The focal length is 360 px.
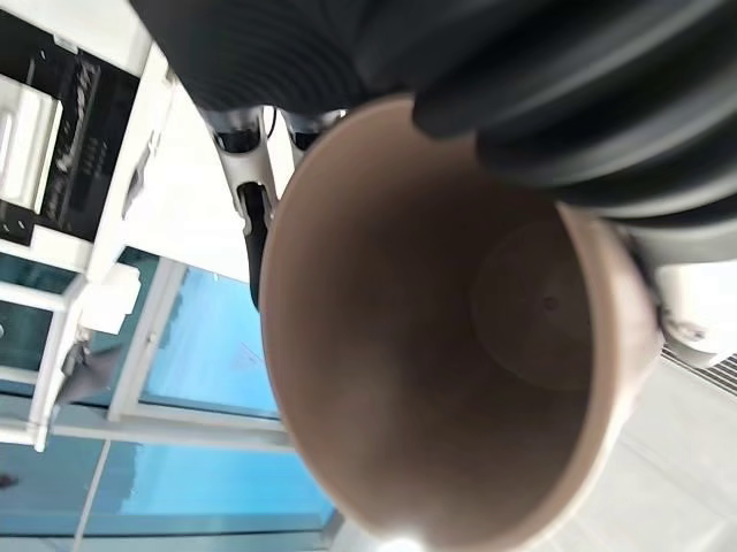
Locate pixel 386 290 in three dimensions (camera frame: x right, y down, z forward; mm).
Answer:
(4, -3, 138)

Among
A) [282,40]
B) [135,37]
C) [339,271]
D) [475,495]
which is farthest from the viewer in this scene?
[135,37]

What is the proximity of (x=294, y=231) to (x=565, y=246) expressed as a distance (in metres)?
0.09

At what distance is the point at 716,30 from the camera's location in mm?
39

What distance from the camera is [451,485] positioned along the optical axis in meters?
0.11

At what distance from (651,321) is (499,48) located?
6.8 cm

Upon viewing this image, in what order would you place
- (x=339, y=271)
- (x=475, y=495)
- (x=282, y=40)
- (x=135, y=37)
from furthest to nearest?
(x=135, y=37), (x=339, y=271), (x=475, y=495), (x=282, y=40)

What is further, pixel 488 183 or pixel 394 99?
pixel 488 183

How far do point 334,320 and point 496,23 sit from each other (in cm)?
9.7

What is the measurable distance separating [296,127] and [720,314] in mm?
120

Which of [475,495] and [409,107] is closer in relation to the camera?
[409,107]

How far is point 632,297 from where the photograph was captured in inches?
2.75

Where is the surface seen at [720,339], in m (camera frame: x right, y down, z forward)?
(0.077, 0.009, 0.080)

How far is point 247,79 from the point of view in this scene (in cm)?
8.2

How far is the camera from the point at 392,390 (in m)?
0.13

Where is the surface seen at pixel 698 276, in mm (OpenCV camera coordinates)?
(63, -4, 70)

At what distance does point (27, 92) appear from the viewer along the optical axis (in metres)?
0.85

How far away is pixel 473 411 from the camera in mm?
135

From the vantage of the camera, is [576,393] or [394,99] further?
[576,393]

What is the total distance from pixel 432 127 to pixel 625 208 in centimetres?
3.5

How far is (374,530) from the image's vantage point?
4.24 inches

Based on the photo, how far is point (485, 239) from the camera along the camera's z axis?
0.14m

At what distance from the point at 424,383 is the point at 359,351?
28 mm
